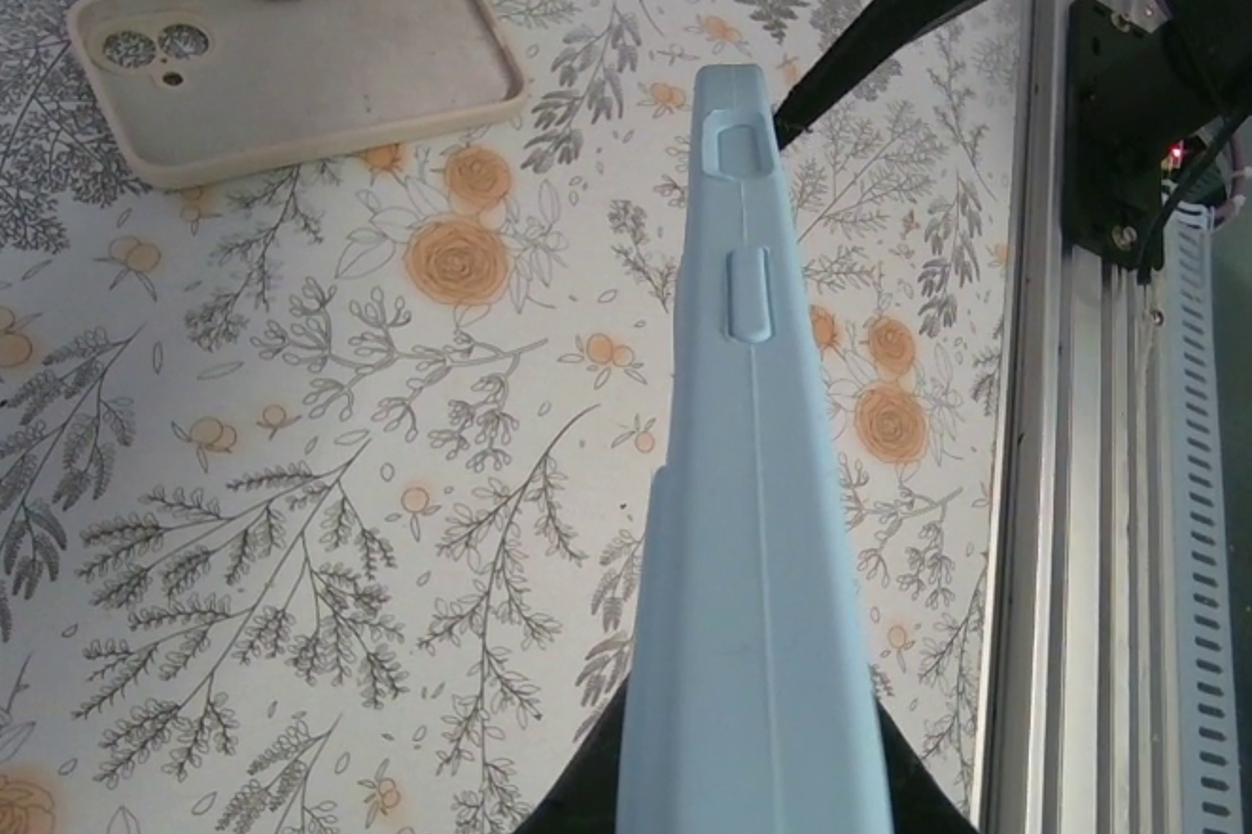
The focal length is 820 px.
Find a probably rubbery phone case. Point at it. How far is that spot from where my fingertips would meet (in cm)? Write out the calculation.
Where the fingertips would meet: pixel (745, 691), depth ≈ 9.5 cm
Probably rubbery phone case: pixel (261, 74), depth ≈ 31.2 cm
Forward = object depth − fingertip depth = 31.2 − 9.5 = 21.7 cm
Right of the fingertips ≈ -18.2 cm
Down from the fingertips ≈ -15.8 cm
Distance = √(forward² + right² + down²) = √(21.7² + (-18.2)² + (-15.8)²) = 32.4 cm
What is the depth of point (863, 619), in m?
0.34
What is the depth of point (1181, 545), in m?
0.43
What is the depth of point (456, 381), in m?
0.31
